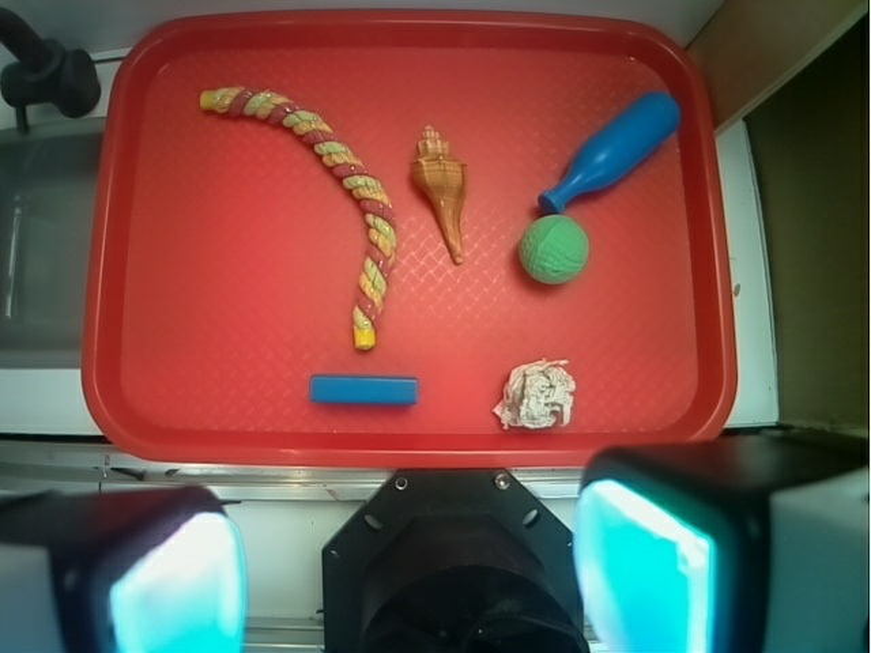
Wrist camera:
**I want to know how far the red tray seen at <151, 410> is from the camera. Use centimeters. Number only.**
28.3

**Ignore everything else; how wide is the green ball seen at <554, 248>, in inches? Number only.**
1.6

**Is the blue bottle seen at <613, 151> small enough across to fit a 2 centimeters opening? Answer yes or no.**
No.

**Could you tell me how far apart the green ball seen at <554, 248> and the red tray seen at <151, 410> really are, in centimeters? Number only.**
27.2

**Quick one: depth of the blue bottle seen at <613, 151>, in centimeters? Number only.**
27.8

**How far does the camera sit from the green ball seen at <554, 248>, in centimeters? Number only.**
26.2

